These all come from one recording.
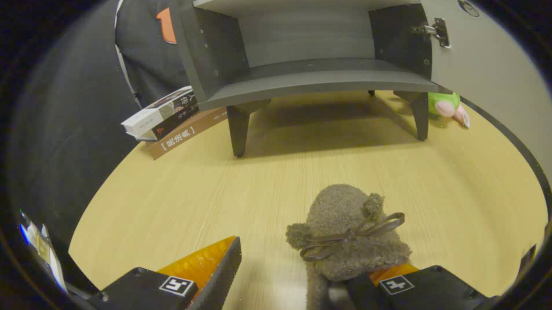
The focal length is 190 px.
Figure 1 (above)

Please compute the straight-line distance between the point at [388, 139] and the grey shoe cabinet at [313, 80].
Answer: Close to 19.3 centimeters.
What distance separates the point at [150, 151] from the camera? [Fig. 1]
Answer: Close to 38.6 centimeters.
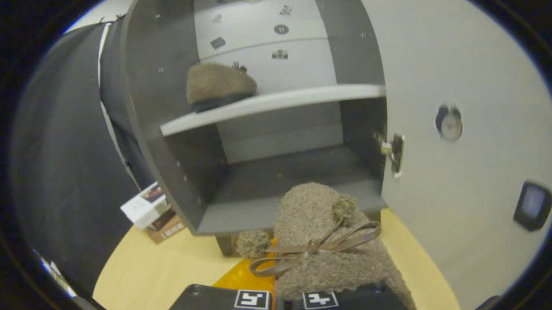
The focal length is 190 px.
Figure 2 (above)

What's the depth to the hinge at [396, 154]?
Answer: The hinge at [396, 154] sits about 21.5 centimeters away.
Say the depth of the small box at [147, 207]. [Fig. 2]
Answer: Roughly 40.4 centimeters.
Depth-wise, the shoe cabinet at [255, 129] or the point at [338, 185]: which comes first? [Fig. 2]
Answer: The nearer one is the point at [338, 185].
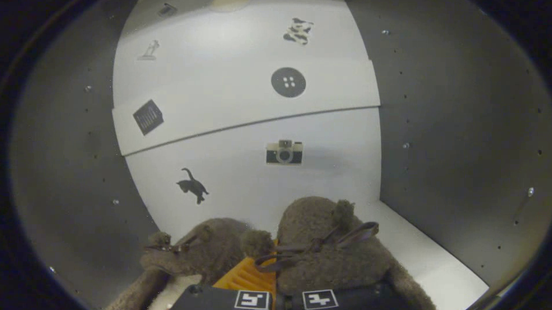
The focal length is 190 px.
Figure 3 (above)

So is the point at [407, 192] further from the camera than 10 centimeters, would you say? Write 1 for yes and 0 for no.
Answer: 1
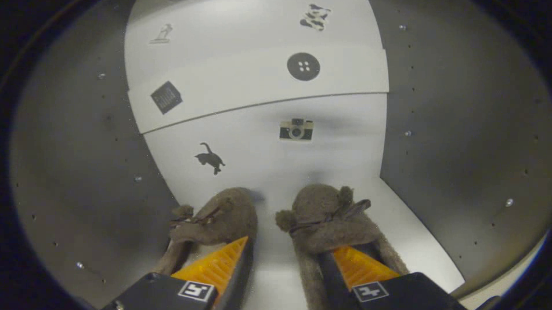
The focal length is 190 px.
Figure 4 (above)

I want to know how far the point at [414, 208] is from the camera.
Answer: Close to 19.0 centimeters.
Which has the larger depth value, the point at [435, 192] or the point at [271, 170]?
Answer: The point at [271, 170] lies farther out.
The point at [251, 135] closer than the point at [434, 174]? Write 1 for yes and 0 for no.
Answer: 0
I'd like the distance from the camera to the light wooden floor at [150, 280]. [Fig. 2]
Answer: Around 27.5 centimeters.
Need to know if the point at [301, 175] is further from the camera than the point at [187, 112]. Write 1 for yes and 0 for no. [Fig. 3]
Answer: 1
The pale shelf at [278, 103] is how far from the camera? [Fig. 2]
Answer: 22.2 centimeters or so.
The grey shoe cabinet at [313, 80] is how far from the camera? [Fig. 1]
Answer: The camera is 22.3 centimeters from the grey shoe cabinet at [313, 80].
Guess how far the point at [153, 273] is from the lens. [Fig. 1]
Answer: It's 6.4 centimeters away.
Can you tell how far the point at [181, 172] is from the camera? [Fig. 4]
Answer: Roughly 24.3 centimeters.
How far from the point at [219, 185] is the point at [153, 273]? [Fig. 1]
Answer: ~21.2 centimeters
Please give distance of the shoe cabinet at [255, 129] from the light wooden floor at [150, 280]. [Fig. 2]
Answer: Best guess: 52.9 centimeters.
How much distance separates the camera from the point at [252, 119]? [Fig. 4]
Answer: It's roughly 21.8 centimeters from the lens.
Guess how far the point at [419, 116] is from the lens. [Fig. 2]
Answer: Around 15.8 centimeters.
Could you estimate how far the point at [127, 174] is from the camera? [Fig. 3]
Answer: Close to 18.7 centimeters.
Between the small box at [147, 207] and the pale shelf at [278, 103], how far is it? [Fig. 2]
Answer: Straight line: 44.9 centimeters.
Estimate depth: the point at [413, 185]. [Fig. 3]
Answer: I'd say 17.2 centimeters.
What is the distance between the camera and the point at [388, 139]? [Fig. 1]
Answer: It's 30.4 centimeters away.
